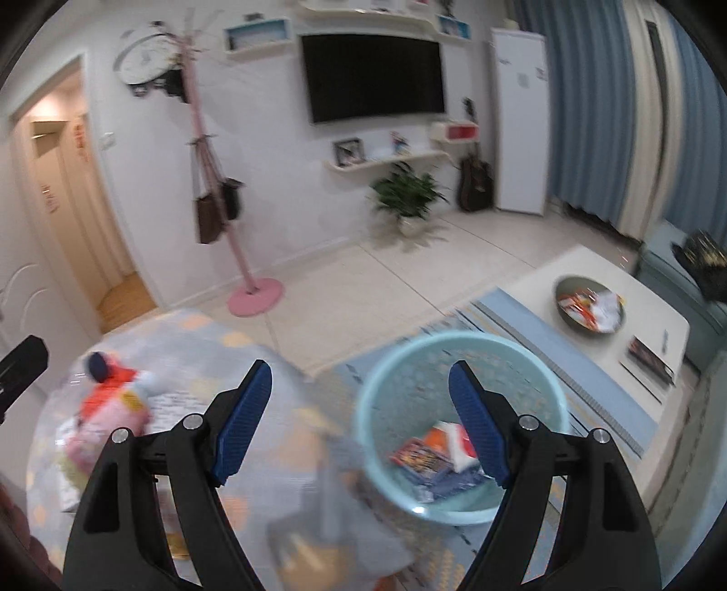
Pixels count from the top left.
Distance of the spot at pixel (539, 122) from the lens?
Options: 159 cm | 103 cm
159 cm
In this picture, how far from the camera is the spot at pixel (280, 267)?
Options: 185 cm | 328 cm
185 cm
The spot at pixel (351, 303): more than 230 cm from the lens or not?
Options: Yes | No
No
